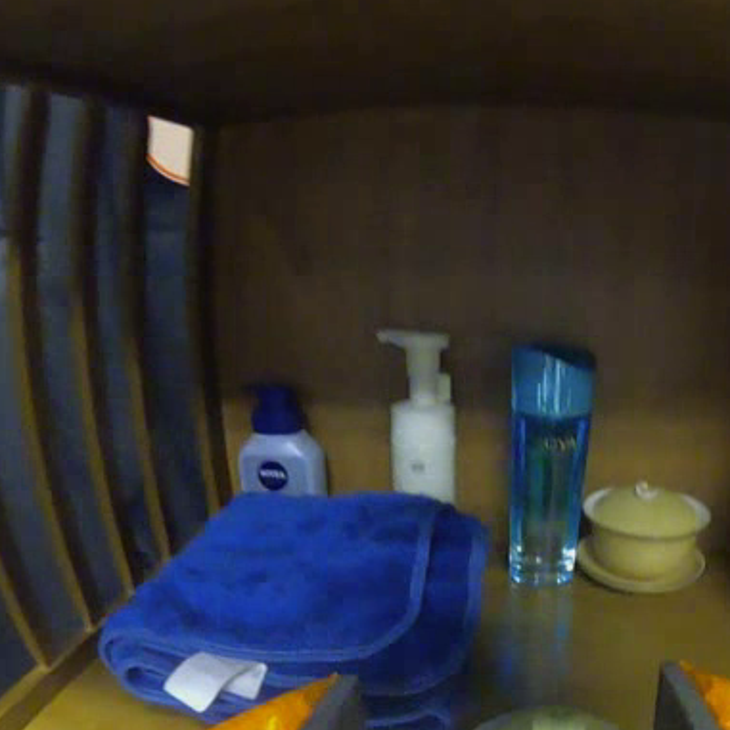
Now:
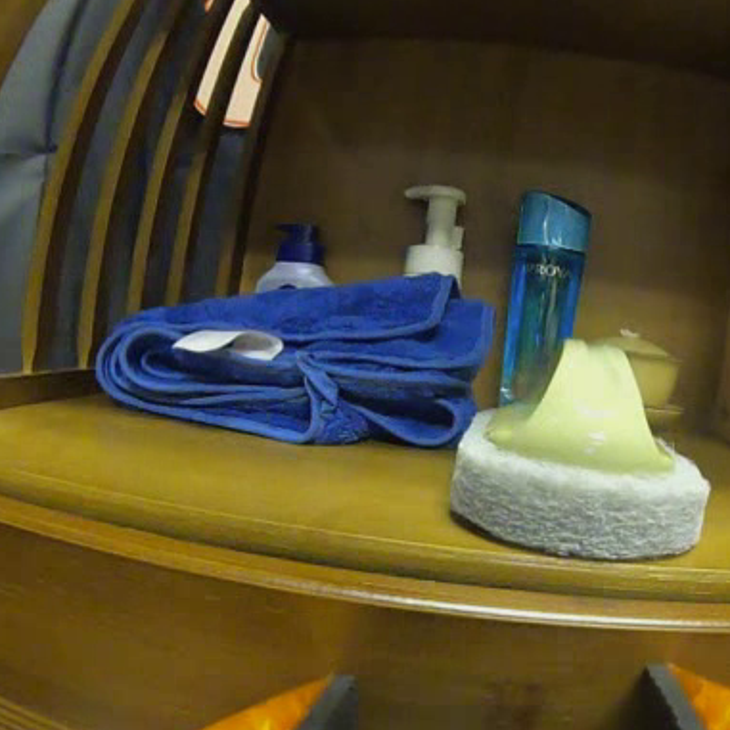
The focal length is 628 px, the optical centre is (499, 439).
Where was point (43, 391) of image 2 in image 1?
[62, 675]
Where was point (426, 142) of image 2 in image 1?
[393, 256]
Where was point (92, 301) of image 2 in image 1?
[69, 575]
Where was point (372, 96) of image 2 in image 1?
[321, 200]
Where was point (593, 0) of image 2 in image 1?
[575, 62]
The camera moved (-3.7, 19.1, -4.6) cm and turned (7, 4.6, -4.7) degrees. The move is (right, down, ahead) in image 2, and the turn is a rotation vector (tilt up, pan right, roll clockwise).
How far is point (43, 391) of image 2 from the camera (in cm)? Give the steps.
Match in image 1: (62, 675)
Lens distortion: too large to triangulate
Depth by eye ~ 26.6 cm
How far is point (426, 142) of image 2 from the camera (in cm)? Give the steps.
Match in image 1: (393, 256)
Lens distortion: too large to triangulate
Depth by eye ~ 48.8 cm
